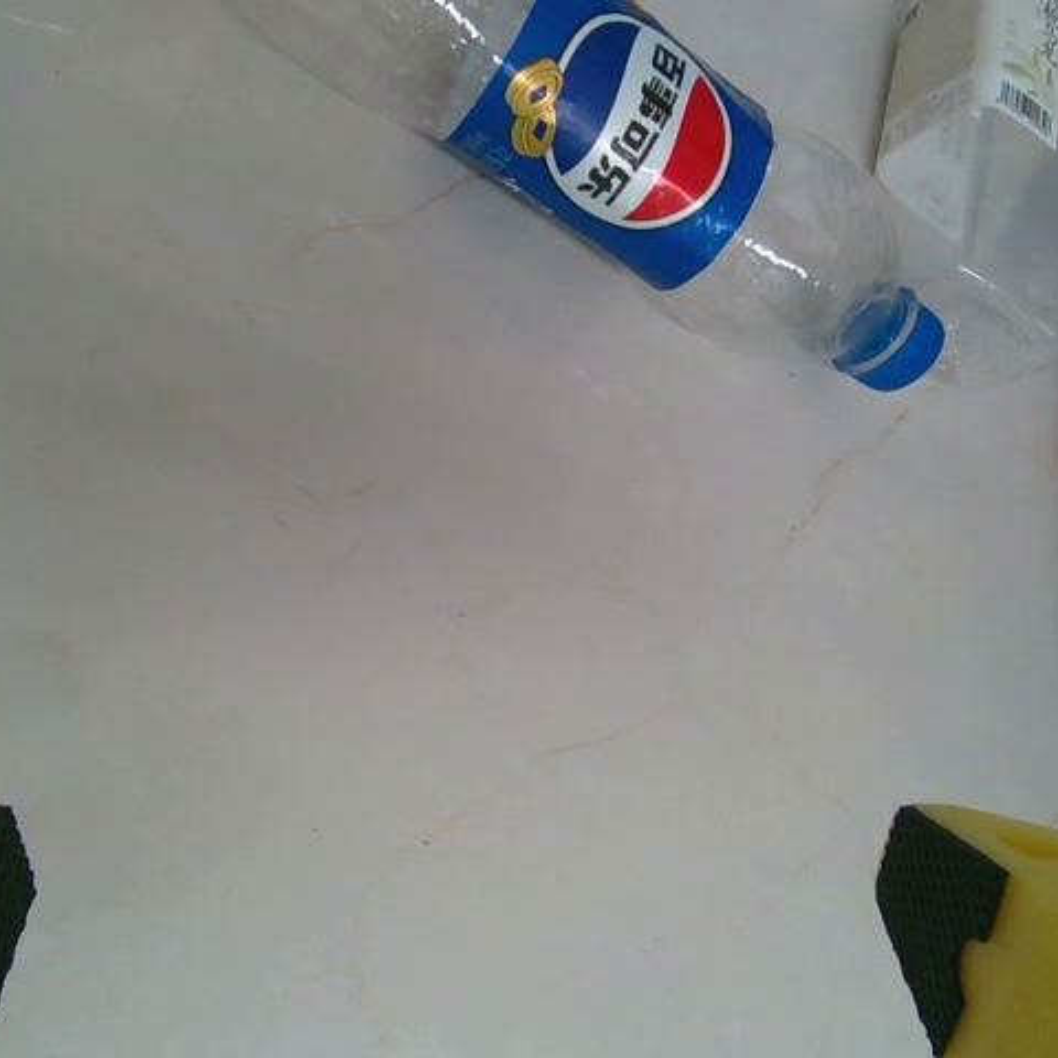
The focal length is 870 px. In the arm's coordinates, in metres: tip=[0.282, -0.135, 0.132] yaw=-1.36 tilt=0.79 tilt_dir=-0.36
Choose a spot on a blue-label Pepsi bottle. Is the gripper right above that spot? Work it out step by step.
Blue-label Pepsi bottle: pixel (653, 133)
Going straight down, the gripper lands at: (204, 774)
Error right in the picture ≈ 0.092 m
Error up in the picture ≈ 0.153 m
Picture right, in the arm's axes = (cos(yaw), sin(yaw)) = (cos(-1.36), sin(-1.36)) = (0.209, -0.978)
Picture up, in the arm's axes = (-sin(yaw), cos(yaw)) = (0.978, 0.209)
Move = error right × picture right + error up × picture up = 0.092 × (0.209, -0.978) + 0.153 × (0.978, 0.209) = (0.169, -0.058) m
Goal = tip + move = (0.282, -0.135) + (0.169, -0.058) = (0.451, -0.193) m
Length of the move = √(0.169² + (-0.058)²) = 0.179 m
Lined up (within 0.02 m)? 0.179 ≥ 0.02, so no
